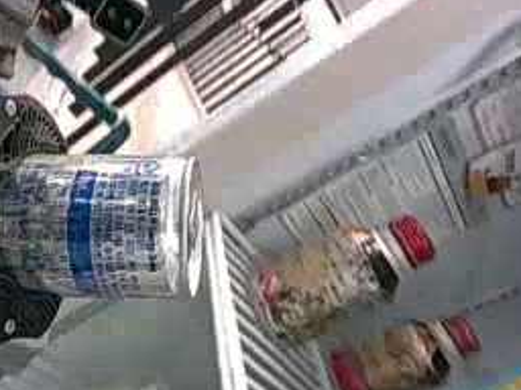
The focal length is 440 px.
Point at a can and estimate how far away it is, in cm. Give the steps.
Pixel: (82, 224)
Edges: (17, 279), (20, 165)
Span in the image = sqrt((20 - 17)^2 + (279 - 165)^2) = 114 px
True span ≈ 4.1 cm
Depth = focal length * true span / span in the image = 440 * 4.1 / 114 = 15.8 cm
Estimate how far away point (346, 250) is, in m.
0.31
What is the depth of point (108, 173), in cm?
15.9
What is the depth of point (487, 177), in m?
0.39
